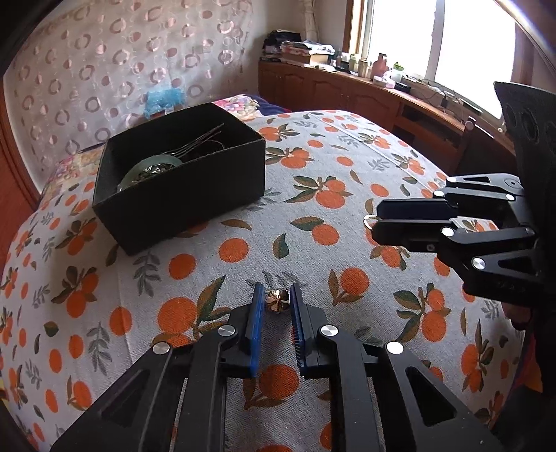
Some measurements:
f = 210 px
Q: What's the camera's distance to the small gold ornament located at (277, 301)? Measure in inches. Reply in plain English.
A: The camera sees the small gold ornament located at (277, 301) at a depth of 4.8 in.
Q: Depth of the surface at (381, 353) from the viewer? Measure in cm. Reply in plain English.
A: From where the picture was taken, the surface at (381, 353) is about 6.6 cm away.
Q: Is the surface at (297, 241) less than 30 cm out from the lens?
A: yep
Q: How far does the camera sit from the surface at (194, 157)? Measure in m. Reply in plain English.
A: The surface at (194, 157) sits 0.194 m from the camera.
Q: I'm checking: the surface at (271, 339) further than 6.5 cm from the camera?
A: yep
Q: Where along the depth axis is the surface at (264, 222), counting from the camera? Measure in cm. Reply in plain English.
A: The distance from the camera to the surface at (264, 222) is 16.7 cm.
